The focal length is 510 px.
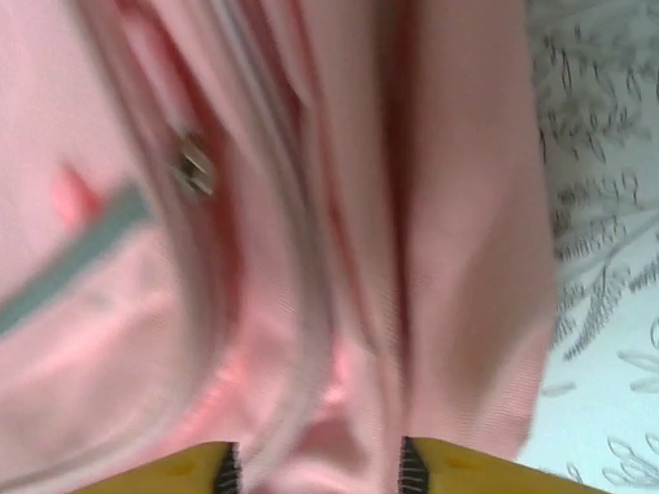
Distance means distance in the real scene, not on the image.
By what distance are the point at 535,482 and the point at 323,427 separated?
114 millimetres

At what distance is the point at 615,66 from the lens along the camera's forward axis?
11.6cm

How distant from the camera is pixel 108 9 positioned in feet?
0.56

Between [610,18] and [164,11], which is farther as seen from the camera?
[164,11]

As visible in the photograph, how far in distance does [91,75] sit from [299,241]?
98 mm

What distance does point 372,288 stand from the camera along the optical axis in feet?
0.49

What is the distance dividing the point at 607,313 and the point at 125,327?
176 millimetres

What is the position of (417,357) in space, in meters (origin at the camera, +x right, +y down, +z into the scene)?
(0.026, 0.033, 0.153)

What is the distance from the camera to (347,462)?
0.573 ft

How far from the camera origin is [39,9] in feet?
0.60

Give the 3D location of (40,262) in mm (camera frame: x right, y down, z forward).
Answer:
(-133, 7, 227)

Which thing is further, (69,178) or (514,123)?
(69,178)

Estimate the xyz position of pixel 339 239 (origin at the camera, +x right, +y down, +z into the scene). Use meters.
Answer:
(0.003, -0.002, 0.151)

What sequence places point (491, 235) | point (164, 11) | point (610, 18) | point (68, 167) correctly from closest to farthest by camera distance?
point (610, 18) < point (491, 235) < point (164, 11) < point (68, 167)

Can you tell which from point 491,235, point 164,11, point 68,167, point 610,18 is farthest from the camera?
point 68,167

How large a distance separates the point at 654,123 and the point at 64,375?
253 millimetres

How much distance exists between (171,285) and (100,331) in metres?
0.06

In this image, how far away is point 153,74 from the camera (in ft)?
0.56

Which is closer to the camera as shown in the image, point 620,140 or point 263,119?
point 620,140

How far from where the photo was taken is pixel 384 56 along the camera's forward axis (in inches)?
5.37

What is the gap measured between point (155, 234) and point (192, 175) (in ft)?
0.09

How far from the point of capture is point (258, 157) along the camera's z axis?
152 millimetres

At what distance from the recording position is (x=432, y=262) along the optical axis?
0.14 meters
